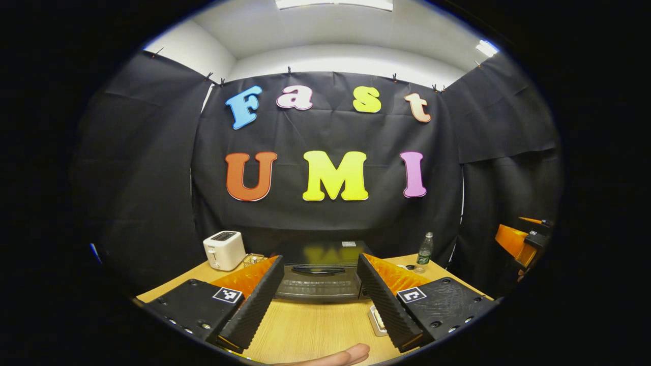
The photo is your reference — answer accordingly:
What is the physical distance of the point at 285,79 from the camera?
851 millimetres

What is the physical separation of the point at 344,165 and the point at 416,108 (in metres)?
0.70

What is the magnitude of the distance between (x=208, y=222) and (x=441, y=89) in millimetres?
2026

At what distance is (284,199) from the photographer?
772 millimetres

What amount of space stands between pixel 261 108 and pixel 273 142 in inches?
11.53

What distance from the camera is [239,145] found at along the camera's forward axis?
0.80 m

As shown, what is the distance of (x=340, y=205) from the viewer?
769mm

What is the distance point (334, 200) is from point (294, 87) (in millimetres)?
832

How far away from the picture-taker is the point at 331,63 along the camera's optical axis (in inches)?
35.15

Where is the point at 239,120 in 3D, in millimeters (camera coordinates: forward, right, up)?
(813, -503, 453)

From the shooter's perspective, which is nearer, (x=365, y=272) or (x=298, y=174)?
(x=365, y=272)

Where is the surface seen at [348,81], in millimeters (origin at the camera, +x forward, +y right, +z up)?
(859, 172, 795)

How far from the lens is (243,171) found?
78.4 centimetres

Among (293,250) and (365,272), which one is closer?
(365,272)

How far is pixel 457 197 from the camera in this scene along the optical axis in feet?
2.35

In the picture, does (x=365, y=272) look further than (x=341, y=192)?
No

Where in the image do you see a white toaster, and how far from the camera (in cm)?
(224, 249), 48.5 cm

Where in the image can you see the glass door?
(318, 277)

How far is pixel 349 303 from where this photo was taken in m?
0.35
